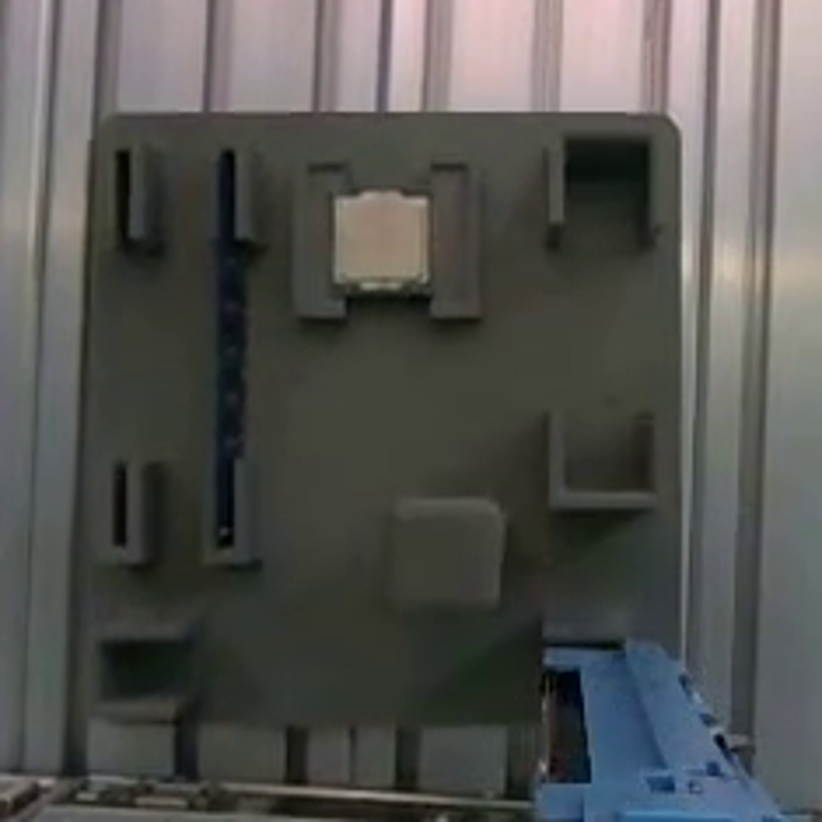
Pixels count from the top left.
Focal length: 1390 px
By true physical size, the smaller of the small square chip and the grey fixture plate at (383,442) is the small square chip.
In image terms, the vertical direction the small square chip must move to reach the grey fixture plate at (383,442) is down.
